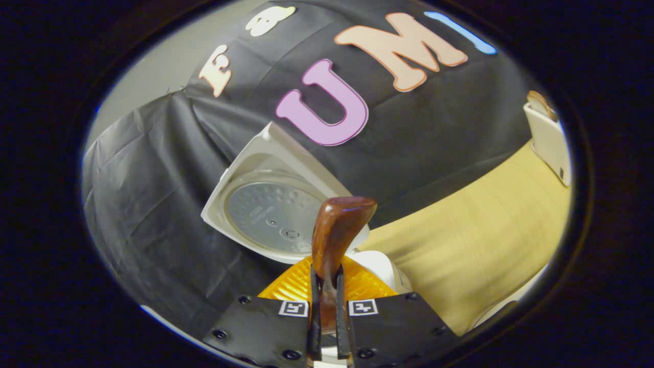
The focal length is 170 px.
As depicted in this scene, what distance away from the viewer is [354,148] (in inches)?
19.34

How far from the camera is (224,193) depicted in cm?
19.3

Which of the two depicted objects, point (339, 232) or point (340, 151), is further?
point (340, 151)

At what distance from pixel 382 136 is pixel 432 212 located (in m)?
0.29

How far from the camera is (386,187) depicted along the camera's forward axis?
52.1 cm

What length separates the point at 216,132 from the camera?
1.767 ft

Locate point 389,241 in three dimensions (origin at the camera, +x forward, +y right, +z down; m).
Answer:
(0.430, 0.179, 0.177)

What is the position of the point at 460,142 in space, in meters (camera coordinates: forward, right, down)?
(0.377, 0.427, -0.164)

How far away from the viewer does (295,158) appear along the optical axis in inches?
5.97

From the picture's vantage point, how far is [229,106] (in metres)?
0.51

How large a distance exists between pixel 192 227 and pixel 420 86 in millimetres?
1071

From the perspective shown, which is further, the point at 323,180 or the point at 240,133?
the point at 240,133

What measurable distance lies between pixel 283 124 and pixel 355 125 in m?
0.26

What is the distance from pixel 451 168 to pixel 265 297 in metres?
0.60

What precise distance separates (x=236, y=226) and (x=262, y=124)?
18.34 inches

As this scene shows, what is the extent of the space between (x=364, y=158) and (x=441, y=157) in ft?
0.86

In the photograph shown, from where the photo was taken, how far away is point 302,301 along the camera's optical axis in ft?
0.21

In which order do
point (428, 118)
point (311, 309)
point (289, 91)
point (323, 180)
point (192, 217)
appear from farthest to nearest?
point (192, 217), point (289, 91), point (428, 118), point (323, 180), point (311, 309)

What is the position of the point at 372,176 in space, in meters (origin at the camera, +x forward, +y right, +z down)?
(0.513, 0.146, -0.043)

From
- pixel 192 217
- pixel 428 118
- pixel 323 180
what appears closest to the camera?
pixel 323 180

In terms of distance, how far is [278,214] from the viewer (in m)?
0.21

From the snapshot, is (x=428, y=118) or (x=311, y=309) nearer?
(x=311, y=309)

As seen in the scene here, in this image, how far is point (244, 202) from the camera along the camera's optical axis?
20.2 centimetres
